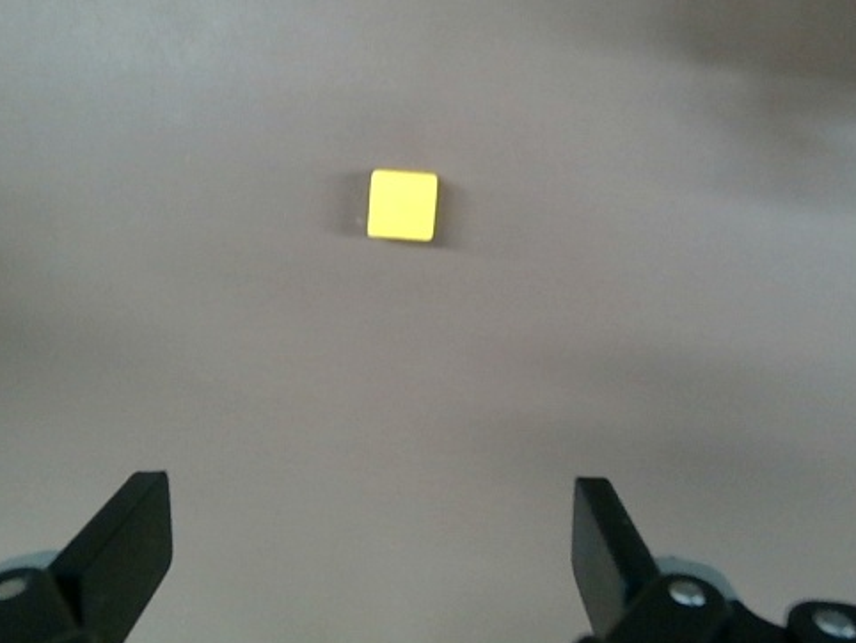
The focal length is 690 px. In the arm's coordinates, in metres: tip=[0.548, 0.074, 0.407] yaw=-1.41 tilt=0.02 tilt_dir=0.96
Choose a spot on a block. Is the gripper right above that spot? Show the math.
Block: at (404, 205)
Where the gripper would land: (412, 264)
Offset right in the picture ≈ -0.005 m
Offset up in the picture ≈ 0.052 m
Picture right, in the arm's axes = (cos(yaw), sin(yaw)) = (cos(-1.41), sin(-1.41)) = (0.160, -0.987)
Picture up, in the arm's axes = (-sin(yaw), cos(yaw)) = (0.987, 0.160)
Move = offset right × picture right + offset up × picture up = -0.005 × (0.160, -0.987) + 0.052 × (0.987, 0.160) = (0.051, 0.013) m
Target = tip + move = (0.548, 0.074) + (0.051, 0.013) = (0.599, 0.087) m
Distance to move = √(0.051² + 0.013²) = 0.053 m
Lined up (within 0.02 m)? 0.053 ≥ 0.02, so no
